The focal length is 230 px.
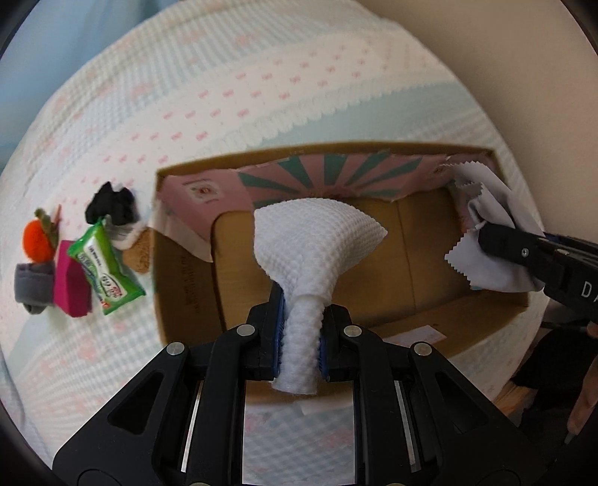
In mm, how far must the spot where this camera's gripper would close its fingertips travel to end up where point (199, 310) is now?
96

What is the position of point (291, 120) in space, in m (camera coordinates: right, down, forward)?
(-0.007, -0.141, 0.266)

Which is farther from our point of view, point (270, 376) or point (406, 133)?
point (406, 133)

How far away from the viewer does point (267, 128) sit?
0.861 feet

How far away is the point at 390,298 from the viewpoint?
223 millimetres

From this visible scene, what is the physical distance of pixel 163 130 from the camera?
0.842 feet

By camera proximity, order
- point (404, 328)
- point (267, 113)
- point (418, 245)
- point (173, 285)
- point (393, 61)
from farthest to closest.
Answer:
point (393, 61), point (267, 113), point (418, 245), point (404, 328), point (173, 285)

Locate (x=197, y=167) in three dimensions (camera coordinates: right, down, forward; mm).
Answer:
(-69, -46, 146)

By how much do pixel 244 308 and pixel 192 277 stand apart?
6.5 cm

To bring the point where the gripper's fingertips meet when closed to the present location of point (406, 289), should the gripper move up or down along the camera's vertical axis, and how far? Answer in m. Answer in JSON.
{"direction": "down", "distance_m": 0.027}

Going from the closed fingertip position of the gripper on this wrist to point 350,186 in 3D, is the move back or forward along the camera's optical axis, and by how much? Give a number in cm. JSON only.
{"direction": "forward", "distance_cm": 7.4}

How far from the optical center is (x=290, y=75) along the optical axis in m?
0.283

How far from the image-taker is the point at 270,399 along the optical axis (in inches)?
4.87

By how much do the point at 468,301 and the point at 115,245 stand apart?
41.1cm

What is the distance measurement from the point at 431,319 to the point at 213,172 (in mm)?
239

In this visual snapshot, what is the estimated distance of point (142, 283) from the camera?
0.219m

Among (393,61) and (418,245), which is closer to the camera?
(418,245)

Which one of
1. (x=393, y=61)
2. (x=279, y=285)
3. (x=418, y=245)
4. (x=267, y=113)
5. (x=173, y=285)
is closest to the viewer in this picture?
(x=279, y=285)

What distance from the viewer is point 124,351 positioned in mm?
199

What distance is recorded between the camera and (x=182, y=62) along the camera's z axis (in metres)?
0.278

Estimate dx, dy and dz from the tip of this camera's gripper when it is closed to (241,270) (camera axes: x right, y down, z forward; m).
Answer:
(-0.056, 0.003, 0.092)

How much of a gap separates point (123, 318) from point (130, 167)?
0.651ft

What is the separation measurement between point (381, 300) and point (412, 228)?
8.9 cm

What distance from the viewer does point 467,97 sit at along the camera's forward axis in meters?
0.315

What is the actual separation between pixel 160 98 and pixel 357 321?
0.410 metres

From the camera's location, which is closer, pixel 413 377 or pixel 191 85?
pixel 413 377

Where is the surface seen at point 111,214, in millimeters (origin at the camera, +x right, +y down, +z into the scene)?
(-217, -21, 204)
